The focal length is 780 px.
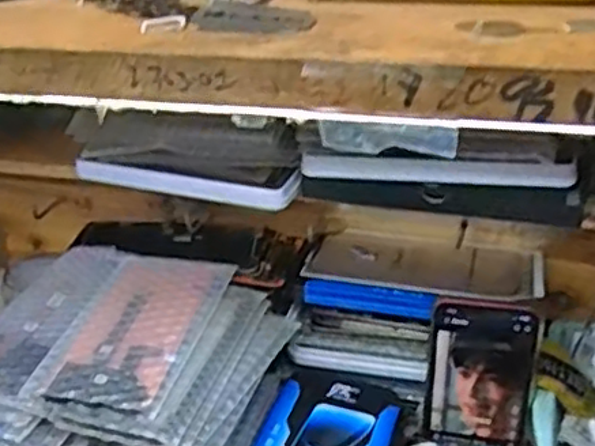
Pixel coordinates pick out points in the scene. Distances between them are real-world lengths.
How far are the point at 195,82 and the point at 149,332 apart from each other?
304 millimetres

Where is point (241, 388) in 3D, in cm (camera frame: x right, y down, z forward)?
(-3.9, 11.5, 53.3)

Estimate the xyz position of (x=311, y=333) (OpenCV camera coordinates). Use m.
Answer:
(0.011, 0.090, 0.623)

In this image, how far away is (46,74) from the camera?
0.885 feet

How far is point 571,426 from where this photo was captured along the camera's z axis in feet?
1.969

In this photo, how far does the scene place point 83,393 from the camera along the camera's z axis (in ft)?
1.545

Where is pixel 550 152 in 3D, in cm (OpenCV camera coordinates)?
(15.8, -4.3, 49.6)

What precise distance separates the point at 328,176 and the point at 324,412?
6.86 inches

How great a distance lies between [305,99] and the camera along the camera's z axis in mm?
251

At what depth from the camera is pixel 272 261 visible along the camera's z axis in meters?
0.636

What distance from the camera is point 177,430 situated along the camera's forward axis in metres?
0.466

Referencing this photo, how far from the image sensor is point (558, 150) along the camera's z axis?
0.497 metres

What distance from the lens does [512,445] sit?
0.576 meters

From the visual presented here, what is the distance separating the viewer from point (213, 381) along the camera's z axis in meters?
0.514
